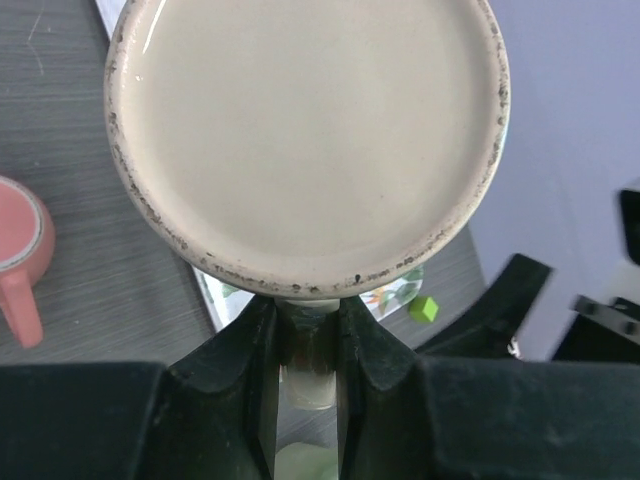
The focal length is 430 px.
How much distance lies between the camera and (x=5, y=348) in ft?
1.018

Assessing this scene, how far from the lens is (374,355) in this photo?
0.086 m

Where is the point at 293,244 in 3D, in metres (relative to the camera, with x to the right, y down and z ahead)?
(-0.005, 0.001, 0.076)

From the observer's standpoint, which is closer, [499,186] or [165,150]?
[165,150]

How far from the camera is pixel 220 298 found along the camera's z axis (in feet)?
1.361

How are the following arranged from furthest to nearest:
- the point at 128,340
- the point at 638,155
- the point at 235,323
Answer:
the point at 638,155
the point at 128,340
the point at 235,323

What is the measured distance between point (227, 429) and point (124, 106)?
2.26 inches

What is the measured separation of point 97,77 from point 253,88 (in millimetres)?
382

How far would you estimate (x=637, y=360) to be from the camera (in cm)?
18.5

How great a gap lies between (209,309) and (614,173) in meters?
0.541

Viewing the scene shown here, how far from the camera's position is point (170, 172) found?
0.076 metres

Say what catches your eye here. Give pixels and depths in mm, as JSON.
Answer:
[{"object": "mug", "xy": [304, 141], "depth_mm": 77}]

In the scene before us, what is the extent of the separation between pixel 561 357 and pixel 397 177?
0.187 m

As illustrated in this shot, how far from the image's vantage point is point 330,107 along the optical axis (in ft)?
0.253

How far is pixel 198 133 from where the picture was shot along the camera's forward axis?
0.076 m

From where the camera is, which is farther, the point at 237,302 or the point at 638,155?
the point at 638,155

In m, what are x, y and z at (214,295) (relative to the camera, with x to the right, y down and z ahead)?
(-0.101, 0.053, 0.411)

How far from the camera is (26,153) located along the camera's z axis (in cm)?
34.1
